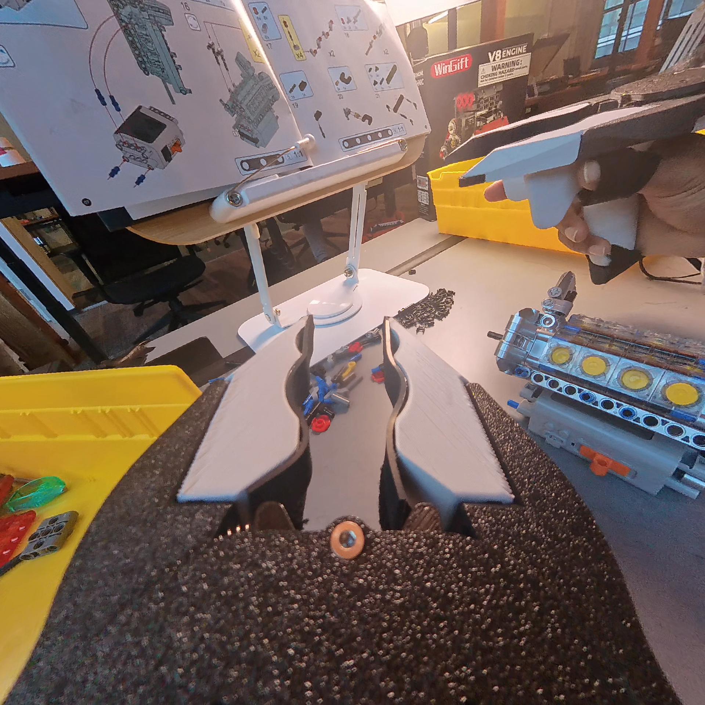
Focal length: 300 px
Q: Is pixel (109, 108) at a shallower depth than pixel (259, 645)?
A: no
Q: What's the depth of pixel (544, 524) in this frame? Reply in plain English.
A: About 5.8 centimeters from the camera.
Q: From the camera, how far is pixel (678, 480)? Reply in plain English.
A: The depth is 15.0 centimeters.
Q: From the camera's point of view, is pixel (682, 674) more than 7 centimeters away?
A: yes
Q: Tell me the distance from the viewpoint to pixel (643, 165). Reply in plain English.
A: Depth: 17.7 centimeters.
